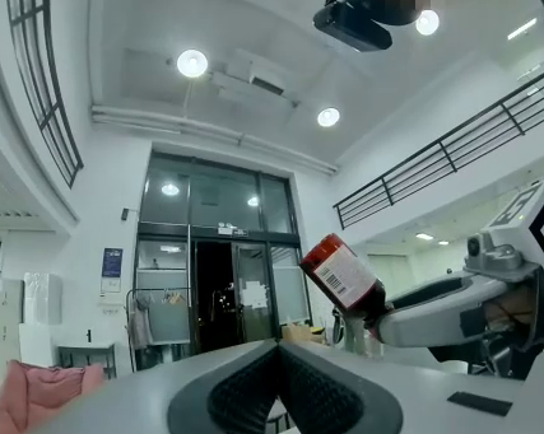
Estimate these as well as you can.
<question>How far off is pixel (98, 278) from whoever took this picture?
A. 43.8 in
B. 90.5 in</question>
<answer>B</answer>
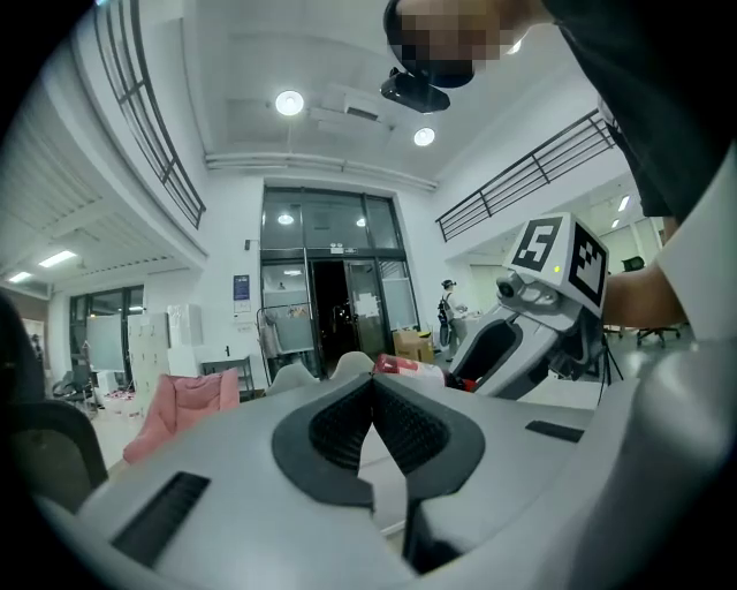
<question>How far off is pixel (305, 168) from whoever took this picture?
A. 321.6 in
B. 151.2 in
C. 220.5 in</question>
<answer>B</answer>
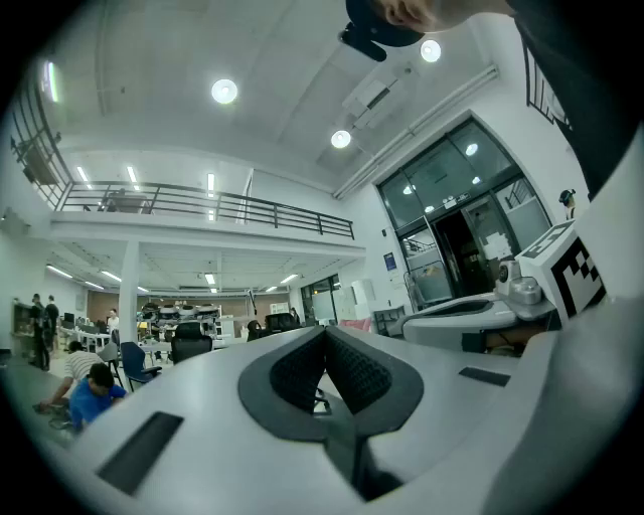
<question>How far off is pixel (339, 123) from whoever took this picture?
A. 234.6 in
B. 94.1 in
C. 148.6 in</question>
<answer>C</answer>
